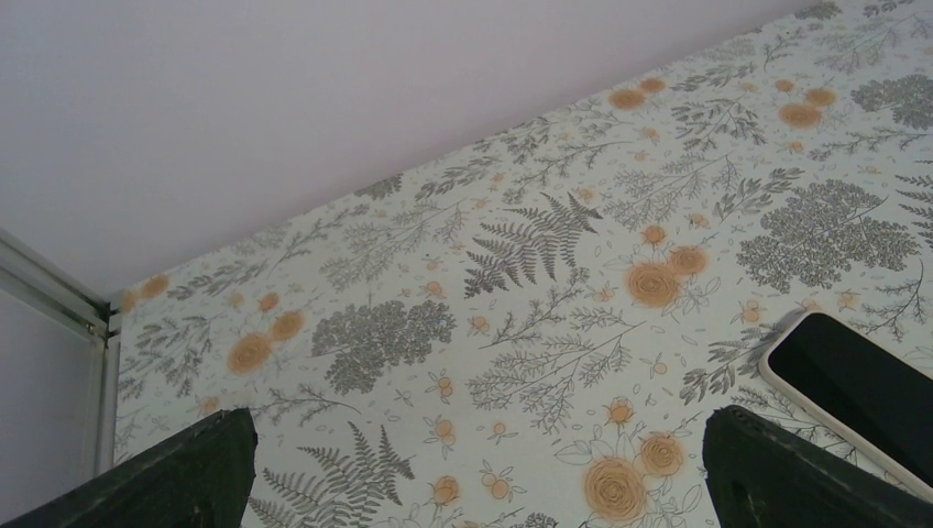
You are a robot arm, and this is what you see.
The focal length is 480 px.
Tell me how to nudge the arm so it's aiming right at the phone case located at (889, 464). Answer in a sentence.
It needs 262 millimetres right and 170 millimetres down.
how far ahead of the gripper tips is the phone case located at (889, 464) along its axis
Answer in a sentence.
The phone case located at (889, 464) is 148 millimetres ahead.
